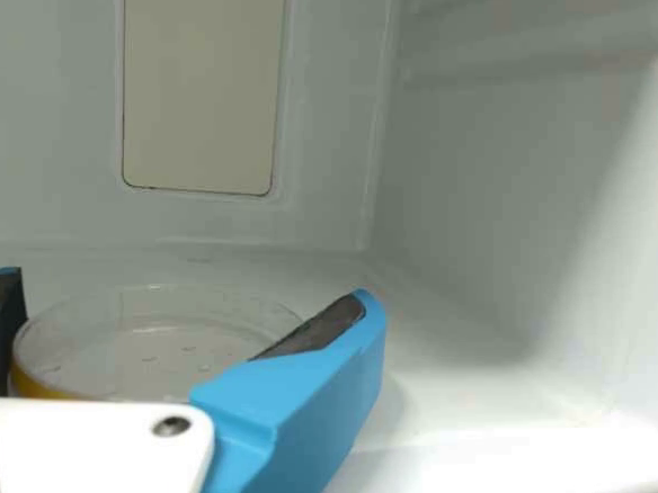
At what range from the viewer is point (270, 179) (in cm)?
34.7

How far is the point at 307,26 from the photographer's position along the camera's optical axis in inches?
12.94

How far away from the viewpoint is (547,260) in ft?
0.706

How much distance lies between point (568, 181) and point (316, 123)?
0.183 m

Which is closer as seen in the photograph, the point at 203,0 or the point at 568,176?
the point at 568,176

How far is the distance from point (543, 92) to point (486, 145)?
0.042 meters

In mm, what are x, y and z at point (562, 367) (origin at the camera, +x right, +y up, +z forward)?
(88, -46, 192)

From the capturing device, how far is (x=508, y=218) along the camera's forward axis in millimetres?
239

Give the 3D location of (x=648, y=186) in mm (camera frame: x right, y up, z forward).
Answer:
(108, 20, 173)

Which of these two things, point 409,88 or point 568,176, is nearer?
point 568,176

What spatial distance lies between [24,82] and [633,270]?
0.322 metres

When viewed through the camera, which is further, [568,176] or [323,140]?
[323,140]

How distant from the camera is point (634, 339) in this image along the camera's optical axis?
171 mm

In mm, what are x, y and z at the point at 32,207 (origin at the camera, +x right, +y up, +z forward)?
(-182, 24, 314)

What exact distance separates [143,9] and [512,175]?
0.231m

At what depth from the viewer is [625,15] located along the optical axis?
183 millimetres

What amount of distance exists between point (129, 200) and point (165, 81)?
0.079 meters

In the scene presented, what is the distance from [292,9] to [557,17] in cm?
17.1

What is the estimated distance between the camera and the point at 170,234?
33.8cm

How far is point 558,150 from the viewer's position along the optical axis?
8.35 inches

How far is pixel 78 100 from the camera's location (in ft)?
0.999
